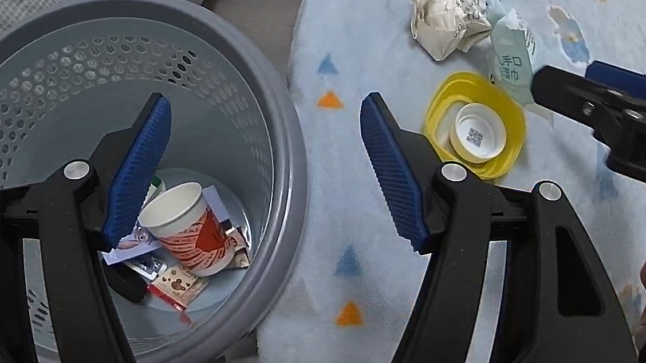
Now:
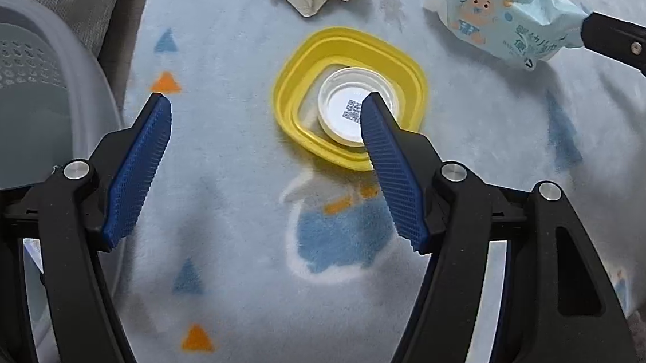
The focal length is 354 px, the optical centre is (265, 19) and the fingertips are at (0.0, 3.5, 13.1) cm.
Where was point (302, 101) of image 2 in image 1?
[437, 126]
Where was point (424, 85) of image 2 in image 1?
[523, 124]
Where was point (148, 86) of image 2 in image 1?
[314, 101]
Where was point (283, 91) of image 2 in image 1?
[431, 117]
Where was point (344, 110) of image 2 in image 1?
[467, 135]
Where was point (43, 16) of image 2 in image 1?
[216, 20]
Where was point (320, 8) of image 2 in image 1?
[448, 55]
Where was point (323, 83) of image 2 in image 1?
[456, 114]
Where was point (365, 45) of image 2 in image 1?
[483, 89]
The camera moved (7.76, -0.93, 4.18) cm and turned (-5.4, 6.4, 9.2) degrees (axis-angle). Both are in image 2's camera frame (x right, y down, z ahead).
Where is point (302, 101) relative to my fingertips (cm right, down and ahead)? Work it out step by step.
Same point in image 1: (437, 126)
Lens distortion: too large to triangulate
Depth by eye ≈ 17.2 cm
Right of the camera = (x − centre x) × depth / focal length = (302 − 265) × 17.2 / 354 = 1.8 cm
Down from the camera = (y − centre y) × depth / focal length = (101 − 19) × 17.2 / 354 = 4.0 cm
From the fingertips = (right, down, depth) − fingertips = (1.8, 4.0, 17.2) − (0.0, 3.5, 13.1) = (1.8, 0.5, 4.1) cm
Between the fingers? no
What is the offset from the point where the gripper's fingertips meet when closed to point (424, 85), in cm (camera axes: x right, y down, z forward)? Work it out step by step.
Same point in image 1: (523, 124)
Lens distortion: too large to triangulate
Depth by eye ≈ 16.3 cm
Right of the camera ≈ 8.0 cm
Down from the camera ≈ 3.3 cm
From the fingertips = (right, down, depth) − fingertips = (8.0, 3.3, 16.3) − (0.0, 3.5, 13.1) = (8.0, -0.2, 3.2) cm
Between the fingers? no
